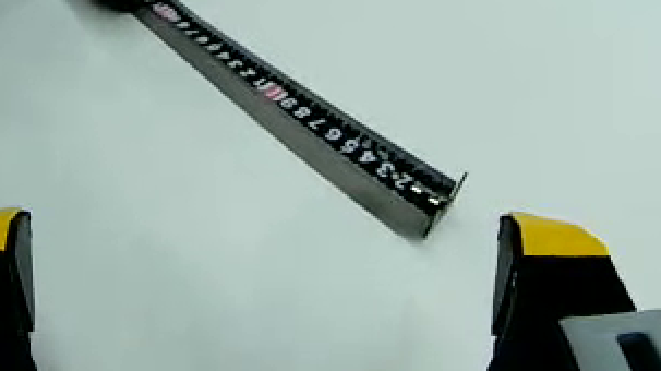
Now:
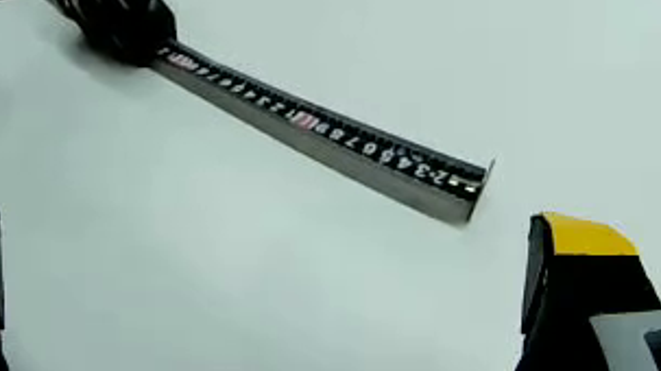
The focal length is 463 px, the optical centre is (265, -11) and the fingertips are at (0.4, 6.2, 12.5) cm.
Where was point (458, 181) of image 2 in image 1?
[422, 189]
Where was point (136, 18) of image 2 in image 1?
out of view
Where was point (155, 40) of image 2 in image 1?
out of view
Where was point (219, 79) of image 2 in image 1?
[197, 35]
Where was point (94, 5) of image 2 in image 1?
out of view
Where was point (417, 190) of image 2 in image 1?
[375, 191]
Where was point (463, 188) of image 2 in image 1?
[426, 199]
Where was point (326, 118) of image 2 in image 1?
[295, 93]
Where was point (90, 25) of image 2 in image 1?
out of view
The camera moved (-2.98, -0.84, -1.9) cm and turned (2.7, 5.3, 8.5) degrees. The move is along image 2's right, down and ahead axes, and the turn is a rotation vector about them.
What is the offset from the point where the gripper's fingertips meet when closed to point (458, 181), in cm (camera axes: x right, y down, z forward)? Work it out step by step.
In image 1: (422, 189)
Lens distortion: too large to triangulate
Depth by eye ≈ 19.1 cm
Right of the camera ≈ 9.0 cm
Down from the camera ≈ 9.0 cm
From the fingertips = (right, down, depth) − fingertips = (9.0, 9.0, 19.1) − (0.4, 6.2, 12.5) = (8.6, 2.8, 6.6) cm
Between the fingers? no
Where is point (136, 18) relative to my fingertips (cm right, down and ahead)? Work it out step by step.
In image 1: out of view, so can't triangulate
Depth by eye ≈ 29.7 cm
Right of the camera ≈ -8.5 cm
Down from the camera ≈ 1.9 cm
From the fingertips = (right, down, depth) − fingertips = (-8.5, 1.9, 29.7) − (0.4, 6.2, 12.5) = (-8.9, -4.3, 17.2) cm
Between the fingers? no
